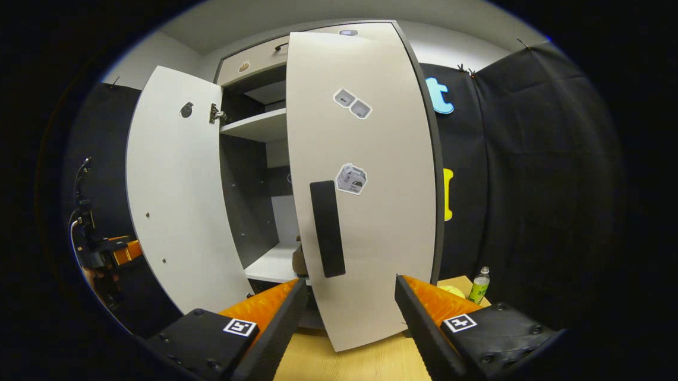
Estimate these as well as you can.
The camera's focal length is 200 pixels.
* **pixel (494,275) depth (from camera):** 785 millimeters
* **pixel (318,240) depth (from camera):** 311 millimeters
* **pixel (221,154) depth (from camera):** 419 millimeters
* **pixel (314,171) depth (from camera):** 304 millimeters
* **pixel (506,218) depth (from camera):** 764 millimeters
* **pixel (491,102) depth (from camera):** 759 millimeters
